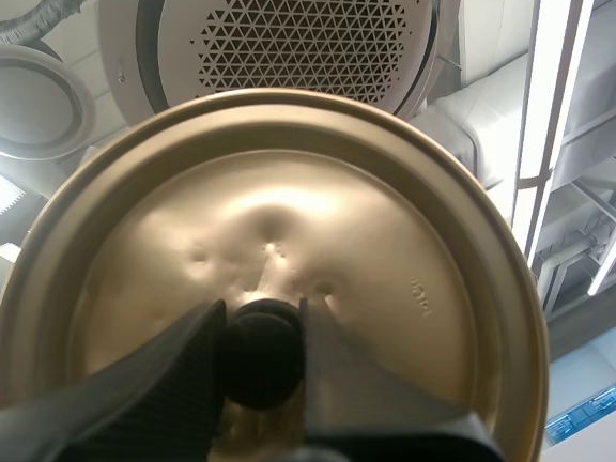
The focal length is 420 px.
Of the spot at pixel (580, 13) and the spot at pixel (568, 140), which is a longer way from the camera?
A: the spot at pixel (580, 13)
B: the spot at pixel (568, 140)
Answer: B: the spot at pixel (568, 140)
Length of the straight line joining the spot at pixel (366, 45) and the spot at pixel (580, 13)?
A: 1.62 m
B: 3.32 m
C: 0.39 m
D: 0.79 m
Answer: D: 0.79 m
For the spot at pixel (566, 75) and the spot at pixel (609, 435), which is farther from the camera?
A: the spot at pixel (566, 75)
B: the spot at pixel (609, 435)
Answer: A: the spot at pixel (566, 75)
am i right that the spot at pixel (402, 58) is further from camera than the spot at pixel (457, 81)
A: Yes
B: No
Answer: B: No
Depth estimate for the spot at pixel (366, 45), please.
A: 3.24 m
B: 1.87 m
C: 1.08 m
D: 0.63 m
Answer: C: 1.08 m
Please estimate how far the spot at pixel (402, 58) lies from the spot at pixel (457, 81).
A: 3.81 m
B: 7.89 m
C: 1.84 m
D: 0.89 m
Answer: D: 0.89 m
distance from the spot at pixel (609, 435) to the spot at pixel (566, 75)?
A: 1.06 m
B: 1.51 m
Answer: B: 1.51 m
